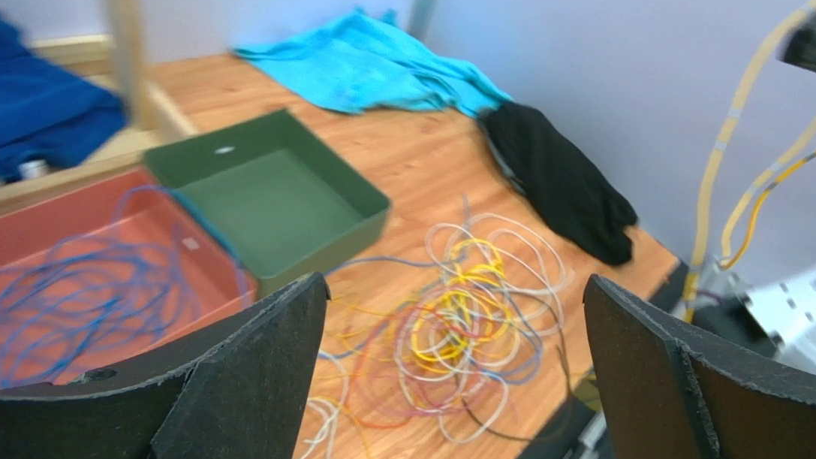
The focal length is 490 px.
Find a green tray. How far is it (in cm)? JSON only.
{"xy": [275, 194], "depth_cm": 59.3}
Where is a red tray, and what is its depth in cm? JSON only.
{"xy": [18, 350], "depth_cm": 39.4}
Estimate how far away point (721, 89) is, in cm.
69.7
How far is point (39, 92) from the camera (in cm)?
51.0
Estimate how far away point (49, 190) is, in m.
0.45
